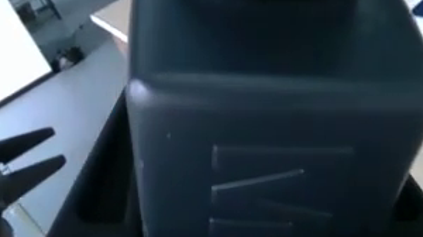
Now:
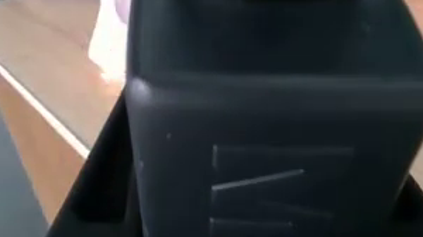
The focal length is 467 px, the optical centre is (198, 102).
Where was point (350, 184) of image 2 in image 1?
on the gripper
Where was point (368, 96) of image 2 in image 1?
on the gripper
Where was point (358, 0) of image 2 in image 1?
on the gripper
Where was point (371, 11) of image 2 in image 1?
on the gripper
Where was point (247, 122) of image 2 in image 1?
on the gripper
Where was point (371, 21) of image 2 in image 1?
on the gripper
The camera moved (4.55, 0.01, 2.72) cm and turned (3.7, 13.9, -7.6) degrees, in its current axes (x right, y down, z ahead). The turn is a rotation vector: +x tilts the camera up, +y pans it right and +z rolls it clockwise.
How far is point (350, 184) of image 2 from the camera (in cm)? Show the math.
In image 1: it moves with the camera, so can't triangulate
Estimated depth ≈ 6.1 cm
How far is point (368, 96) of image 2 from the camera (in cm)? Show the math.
In image 1: it moves with the camera, so can't triangulate
Estimated depth ≈ 5.3 cm
